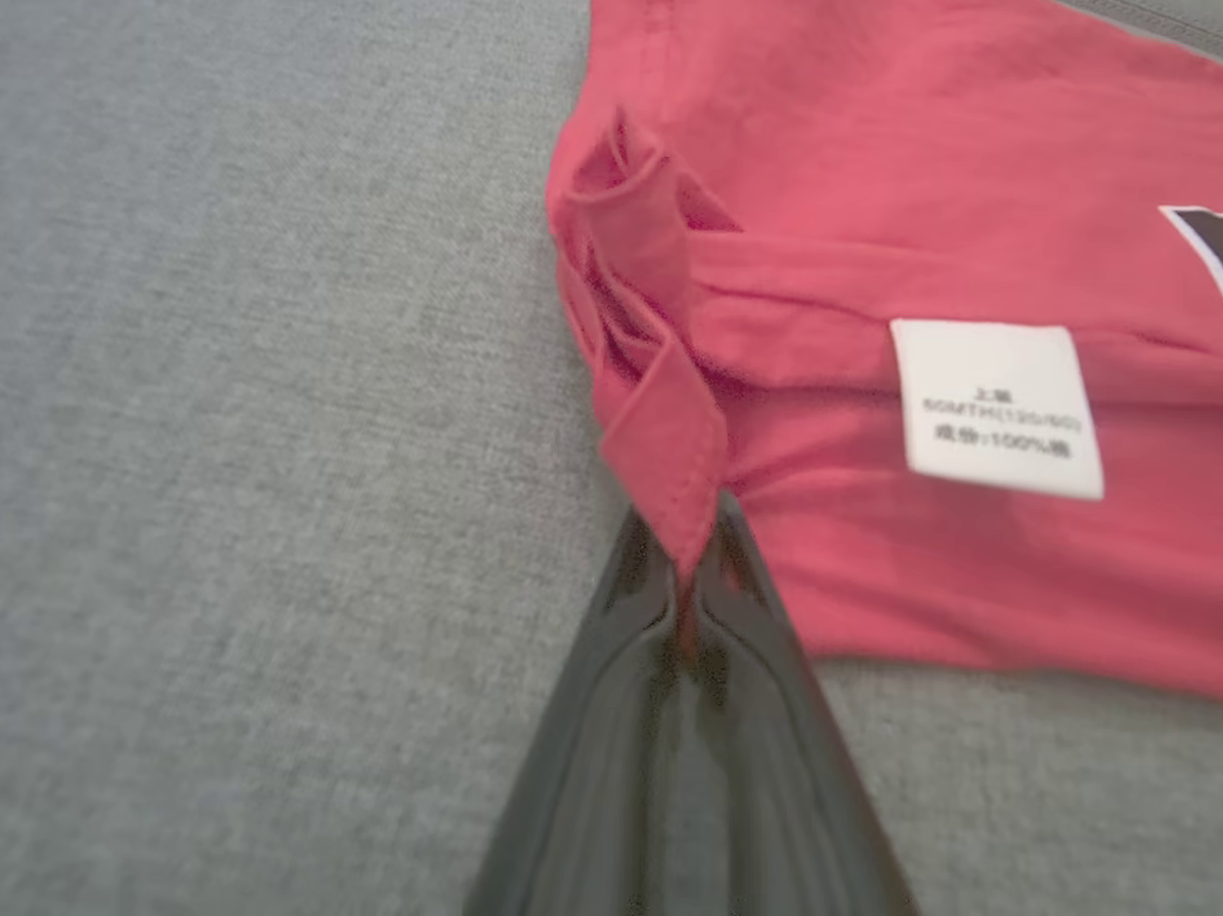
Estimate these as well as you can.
estimated width of the white label: 0.027 m.
Distance (the garment at pixel (875, 143), the white label at pixel (996, 411)): 0.084 m.
